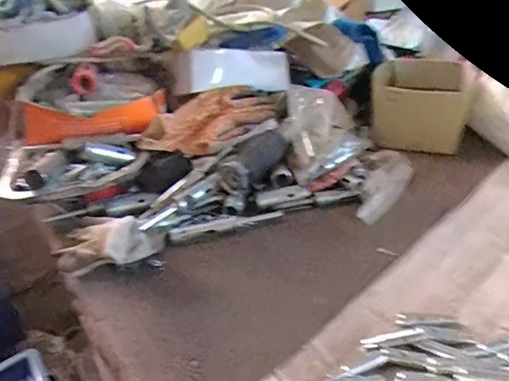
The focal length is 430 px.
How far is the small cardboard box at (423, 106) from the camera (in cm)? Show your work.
Opposite edges: (371, 93), (475, 93)
Real size ≈ 17.1 cm
Size in pixels = 475 - 371 = 104 px
Depth = focal length * real size / size in pixels = 430 * 17.1 / 104 = 70.7 cm
